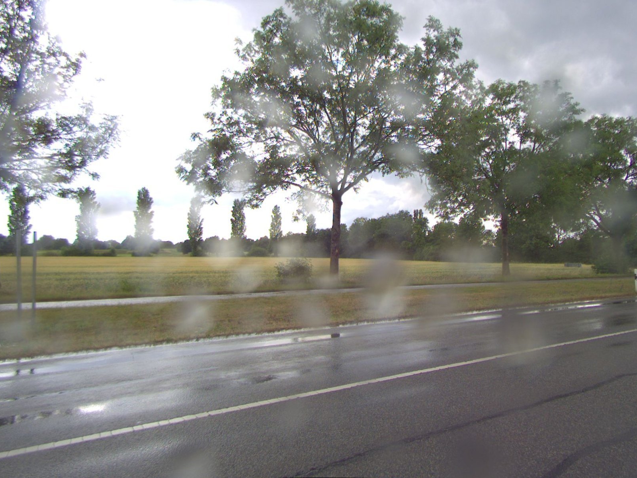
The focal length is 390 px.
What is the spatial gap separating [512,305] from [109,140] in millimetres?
14970

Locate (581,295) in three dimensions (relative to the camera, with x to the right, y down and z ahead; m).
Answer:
(9.07, 1.88, 13.35)

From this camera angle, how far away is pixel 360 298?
1238 centimetres

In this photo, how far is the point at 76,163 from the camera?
15342 mm

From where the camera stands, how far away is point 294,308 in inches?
423

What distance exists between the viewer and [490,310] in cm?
994

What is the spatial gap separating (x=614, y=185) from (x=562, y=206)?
6.66 m

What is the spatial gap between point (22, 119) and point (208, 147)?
5455 mm

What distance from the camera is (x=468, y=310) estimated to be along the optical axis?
1009 centimetres

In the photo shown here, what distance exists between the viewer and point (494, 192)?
21.9 m

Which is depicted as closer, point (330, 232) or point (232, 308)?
point (232, 308)

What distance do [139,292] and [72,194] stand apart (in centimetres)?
397

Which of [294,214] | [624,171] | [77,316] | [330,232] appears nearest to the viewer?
[77,316]

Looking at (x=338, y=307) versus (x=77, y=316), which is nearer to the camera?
(x=77, y=316)

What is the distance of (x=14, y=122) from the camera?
1078cm

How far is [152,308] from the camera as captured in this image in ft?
34.0

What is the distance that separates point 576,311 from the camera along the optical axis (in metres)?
9.43

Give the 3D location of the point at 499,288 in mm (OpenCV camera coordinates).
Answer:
(7440, 1947, 15998)

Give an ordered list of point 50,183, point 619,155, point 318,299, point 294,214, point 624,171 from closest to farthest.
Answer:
point 318,299, point 50,183, point 294,214, point 624,171, point 619,155

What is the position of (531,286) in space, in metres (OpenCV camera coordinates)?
(9.13, 1.98, 16.61)

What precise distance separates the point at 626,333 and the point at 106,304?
11.9m

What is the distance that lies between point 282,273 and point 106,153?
888 cm

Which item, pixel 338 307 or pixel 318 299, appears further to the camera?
pixel 318 299
